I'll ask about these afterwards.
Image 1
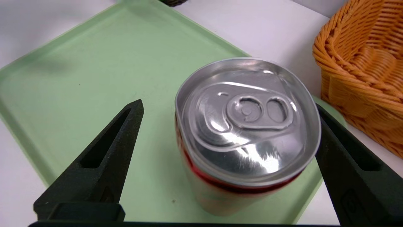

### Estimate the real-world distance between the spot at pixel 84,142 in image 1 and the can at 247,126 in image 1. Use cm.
about 22.0 centimetres

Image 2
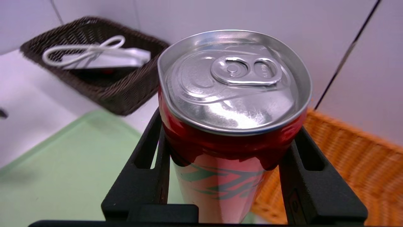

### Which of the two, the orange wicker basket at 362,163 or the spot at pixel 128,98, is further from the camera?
the spot at pixel 128,98

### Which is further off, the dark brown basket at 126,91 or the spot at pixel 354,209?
the dark brown basket at 126,91

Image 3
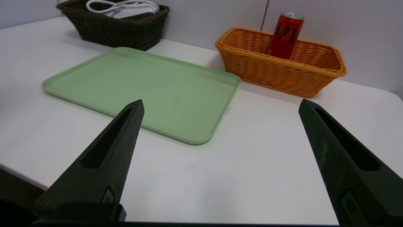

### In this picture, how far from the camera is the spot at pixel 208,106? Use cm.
about 42.8 centimetres

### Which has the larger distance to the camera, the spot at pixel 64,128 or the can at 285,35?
the can at 285,35

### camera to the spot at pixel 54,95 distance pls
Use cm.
about 41.5 centimetres

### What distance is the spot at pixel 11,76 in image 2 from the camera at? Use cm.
about 53.6 centimetres

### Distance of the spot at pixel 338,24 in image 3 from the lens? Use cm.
about 52.2 centimetres

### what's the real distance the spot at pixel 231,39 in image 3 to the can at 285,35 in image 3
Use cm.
about 16.0 centimetres

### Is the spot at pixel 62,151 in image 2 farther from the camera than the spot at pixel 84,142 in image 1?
yes

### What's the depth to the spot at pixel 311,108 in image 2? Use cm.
about 33.9 centimetres

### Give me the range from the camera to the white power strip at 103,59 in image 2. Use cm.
about 40.4 centimetres

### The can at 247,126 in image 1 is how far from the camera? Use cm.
about 7.3 centimetres

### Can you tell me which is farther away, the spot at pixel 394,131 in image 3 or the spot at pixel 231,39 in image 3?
the spot at pixel 231,39 in image 3

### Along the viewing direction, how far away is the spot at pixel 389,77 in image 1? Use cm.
about 25.4 centimetres

